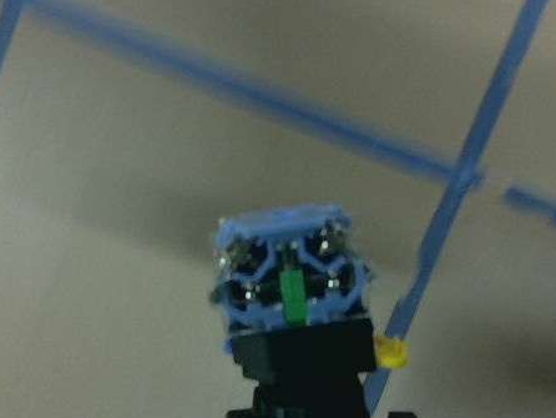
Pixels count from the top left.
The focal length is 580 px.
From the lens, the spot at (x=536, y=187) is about 0.312m away.
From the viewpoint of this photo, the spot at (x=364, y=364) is 0.134m away.
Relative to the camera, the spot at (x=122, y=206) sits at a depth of 0.331m.
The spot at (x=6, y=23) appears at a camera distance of 0.339m.
